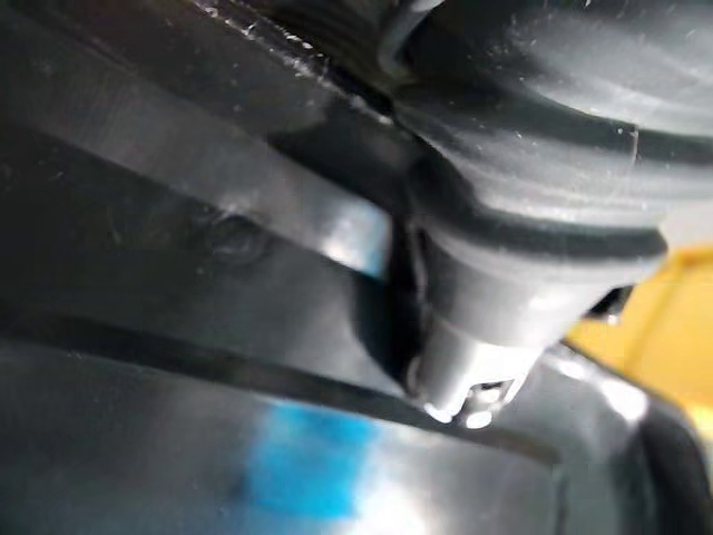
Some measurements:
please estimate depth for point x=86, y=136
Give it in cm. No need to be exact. Roughly 8 cm.
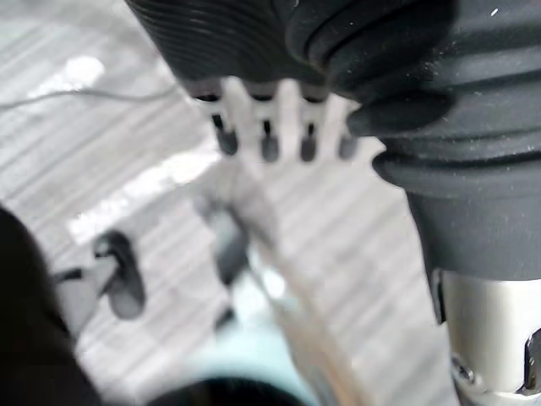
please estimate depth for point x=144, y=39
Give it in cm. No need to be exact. Roughly 59 cm.
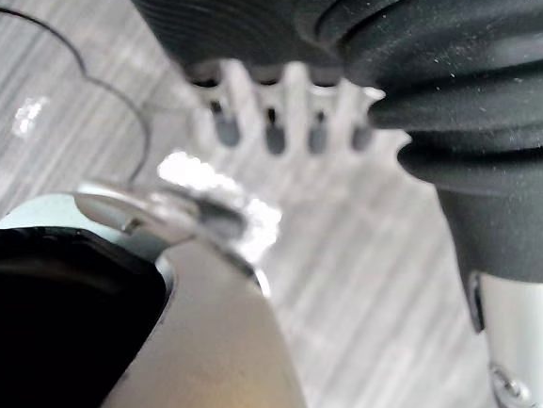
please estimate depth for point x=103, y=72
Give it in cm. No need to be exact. Roughly 55 cm.
